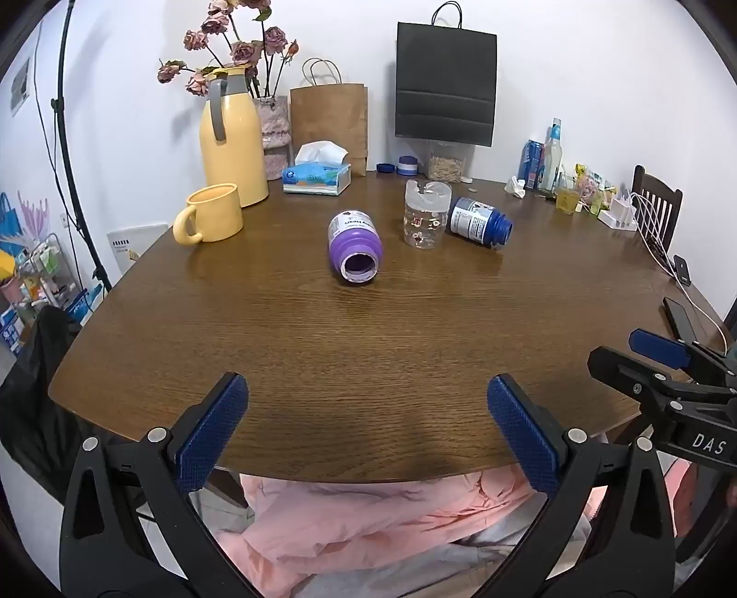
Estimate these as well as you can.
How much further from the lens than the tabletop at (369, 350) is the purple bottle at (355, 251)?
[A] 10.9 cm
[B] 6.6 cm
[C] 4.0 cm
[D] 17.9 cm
[C]
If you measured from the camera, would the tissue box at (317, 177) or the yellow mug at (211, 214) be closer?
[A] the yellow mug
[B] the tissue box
[A]
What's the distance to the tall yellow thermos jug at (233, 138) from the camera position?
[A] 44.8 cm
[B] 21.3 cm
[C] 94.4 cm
[A]
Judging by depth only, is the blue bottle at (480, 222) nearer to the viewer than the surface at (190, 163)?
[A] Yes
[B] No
[A]
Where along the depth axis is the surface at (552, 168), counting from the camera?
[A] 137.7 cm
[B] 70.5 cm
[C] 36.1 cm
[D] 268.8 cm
[B]
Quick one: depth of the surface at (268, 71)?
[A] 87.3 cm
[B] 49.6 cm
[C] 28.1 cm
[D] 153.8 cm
[B]
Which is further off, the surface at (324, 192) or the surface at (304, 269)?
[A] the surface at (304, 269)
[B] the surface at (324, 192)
[B]
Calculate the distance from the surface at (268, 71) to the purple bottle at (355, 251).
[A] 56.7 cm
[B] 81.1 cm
[A]
